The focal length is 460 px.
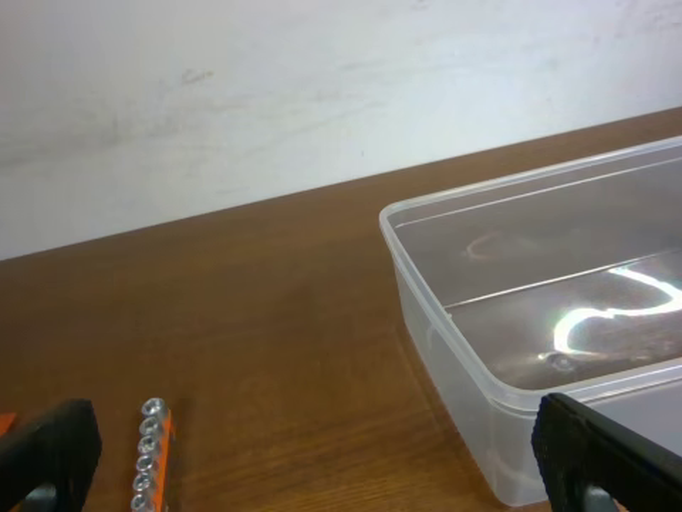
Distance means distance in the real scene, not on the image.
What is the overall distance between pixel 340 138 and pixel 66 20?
1.104 feet

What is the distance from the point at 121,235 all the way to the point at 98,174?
0.276 ft

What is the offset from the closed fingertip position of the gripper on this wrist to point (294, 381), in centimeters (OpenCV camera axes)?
(-2.9, 5.8, 24.1)

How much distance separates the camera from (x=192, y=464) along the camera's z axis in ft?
0.943

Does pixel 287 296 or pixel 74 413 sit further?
pixel 287 296

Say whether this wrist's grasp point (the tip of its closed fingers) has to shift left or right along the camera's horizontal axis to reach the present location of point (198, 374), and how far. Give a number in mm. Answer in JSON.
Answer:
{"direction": "left", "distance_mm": 106}

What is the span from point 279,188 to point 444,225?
1.087 ft

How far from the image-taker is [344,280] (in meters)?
0.436

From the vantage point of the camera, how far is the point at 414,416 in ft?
0.975

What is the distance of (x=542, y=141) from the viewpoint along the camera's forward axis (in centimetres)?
65.5

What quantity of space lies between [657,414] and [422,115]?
1.583 ft

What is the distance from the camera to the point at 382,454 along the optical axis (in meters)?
0.276

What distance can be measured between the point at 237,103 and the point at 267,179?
10.4 centimetres

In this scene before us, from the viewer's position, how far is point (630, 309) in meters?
0.351

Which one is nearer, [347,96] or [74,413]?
[74,413]

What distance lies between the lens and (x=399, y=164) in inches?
25.21

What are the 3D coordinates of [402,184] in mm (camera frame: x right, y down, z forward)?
(79, -93, 603)

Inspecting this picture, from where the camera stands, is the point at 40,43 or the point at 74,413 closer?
the point at 74,413

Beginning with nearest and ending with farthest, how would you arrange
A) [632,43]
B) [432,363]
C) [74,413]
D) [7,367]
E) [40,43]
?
[74,413]
[432,363]
[7,367]
[40,43]
[632,43]

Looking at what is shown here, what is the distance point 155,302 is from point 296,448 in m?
0.237

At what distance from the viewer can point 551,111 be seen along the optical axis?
0.652 meters

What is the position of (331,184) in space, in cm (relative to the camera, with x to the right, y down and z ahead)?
(-1.3, -9.8, 63.4)

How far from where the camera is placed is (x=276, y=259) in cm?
48.7

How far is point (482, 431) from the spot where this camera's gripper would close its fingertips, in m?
0.167

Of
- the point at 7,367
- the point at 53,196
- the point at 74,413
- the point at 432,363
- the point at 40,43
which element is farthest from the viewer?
the point at 53,196

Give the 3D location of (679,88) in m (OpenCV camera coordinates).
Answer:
(0.483, -0.239, 0.676)

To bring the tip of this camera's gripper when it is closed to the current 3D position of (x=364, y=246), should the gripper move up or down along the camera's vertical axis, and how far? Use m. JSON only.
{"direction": "up", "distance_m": 0.044}
